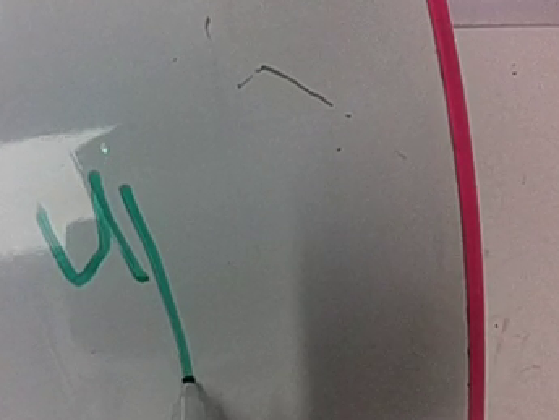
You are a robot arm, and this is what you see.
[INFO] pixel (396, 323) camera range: 141 mm
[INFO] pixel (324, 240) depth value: 133 mm
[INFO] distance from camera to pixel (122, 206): 123 mm
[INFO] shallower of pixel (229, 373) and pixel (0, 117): Pixel (0, 117)
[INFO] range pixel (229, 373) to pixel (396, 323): 44 mm
